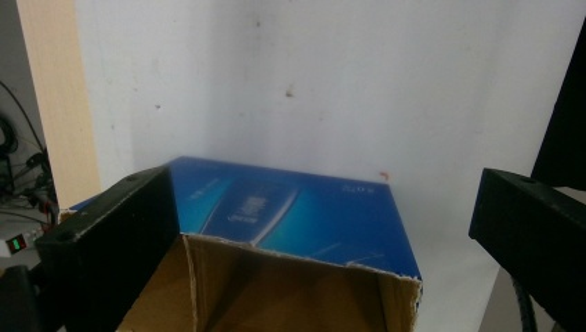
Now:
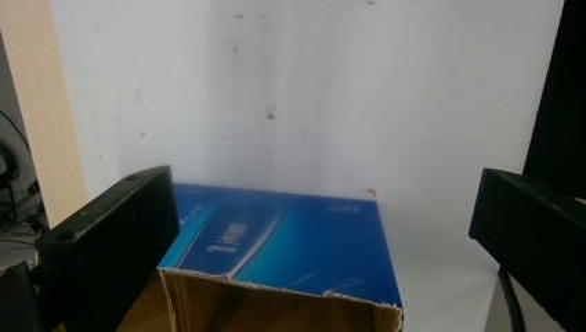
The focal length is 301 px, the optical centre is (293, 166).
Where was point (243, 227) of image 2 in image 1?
[262, 200]
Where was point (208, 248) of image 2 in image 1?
[228, 217]
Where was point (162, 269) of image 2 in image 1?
[186, 234]
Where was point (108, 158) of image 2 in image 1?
[121, 129]
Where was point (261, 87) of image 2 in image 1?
[282, 64]
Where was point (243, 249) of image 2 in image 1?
[264, 220]
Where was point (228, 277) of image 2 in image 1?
[252, 244]
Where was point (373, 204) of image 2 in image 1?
[386, 187]
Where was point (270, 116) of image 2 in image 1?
[288, 94]
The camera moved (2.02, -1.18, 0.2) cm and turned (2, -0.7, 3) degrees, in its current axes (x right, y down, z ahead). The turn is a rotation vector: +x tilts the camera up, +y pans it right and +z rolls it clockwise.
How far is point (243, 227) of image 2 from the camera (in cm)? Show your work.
In image 1: (262, 200)
Lens distortion: small
Corrected for the turn = (262, 200) rotated by (-2, 0.7, -3) degrees = (268, 212)
Parallax in x = 268 - 243 = 25 px
Pixels from centre = 268 - 293 = -25 px
Depth = (focal length × move right - pixels from centre × move ahead) / parallax = (301 × 2.02 - (-25) × 0.2) / 25 = (608.02 - (-5)) / 25 = 613.02 / 25 = 24.5 cm
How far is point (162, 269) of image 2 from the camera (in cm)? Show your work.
In image 1: (186, 234)
Lens distortion: small
Corrected for the turn = (186, 234) rotated by (-2, 0.7, -3) degrees = (193, 250)
Parallax in x = 193 - 162 = 31 px
Pixels from centre = 193 - 293 = -100 px
Depth = (focal length × move right - pixels from centre × move ahead) / parallax = (301 × 2.02 - (-100) × 0.2) / 31 = (608.02 - (-20)) / 31 = 628.02 / 31 = 20.3 cm
